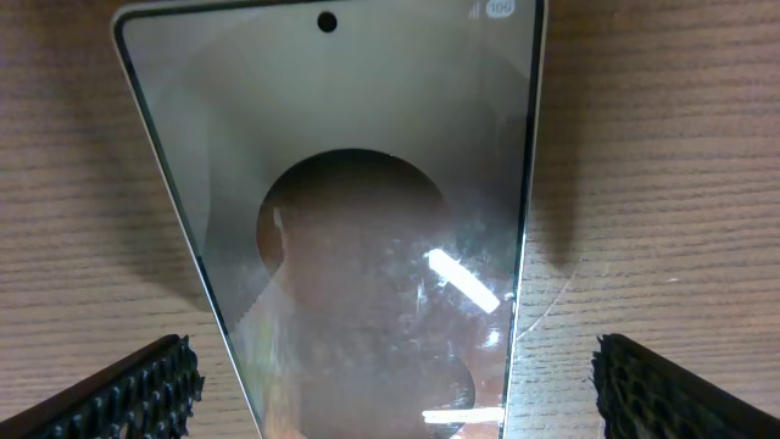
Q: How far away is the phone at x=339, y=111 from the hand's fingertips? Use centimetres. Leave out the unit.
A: 5.9
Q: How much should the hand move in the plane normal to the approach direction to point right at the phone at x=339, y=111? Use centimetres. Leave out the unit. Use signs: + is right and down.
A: (-1.0, -5.7)
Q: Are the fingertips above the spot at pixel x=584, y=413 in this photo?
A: yes
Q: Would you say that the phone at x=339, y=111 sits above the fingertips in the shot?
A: yes
